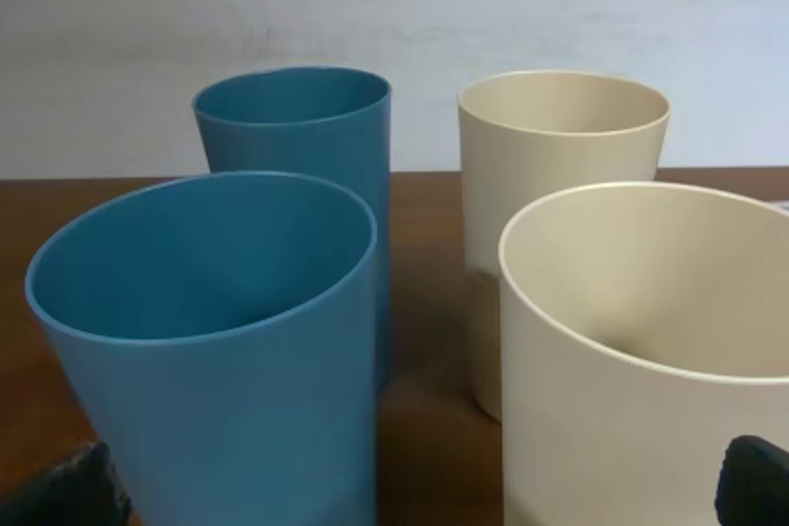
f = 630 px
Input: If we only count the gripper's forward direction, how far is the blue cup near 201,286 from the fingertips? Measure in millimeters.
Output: 111 mm.
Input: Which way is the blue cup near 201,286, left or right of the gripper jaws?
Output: Going by the photo, left.
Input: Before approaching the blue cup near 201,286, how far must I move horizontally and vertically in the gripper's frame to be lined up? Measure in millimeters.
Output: Shift 75 mm left and 30 mm down.
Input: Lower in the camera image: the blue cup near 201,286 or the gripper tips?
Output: In the camera image, the gripper tips appear lower than the blue cup near 201,286.
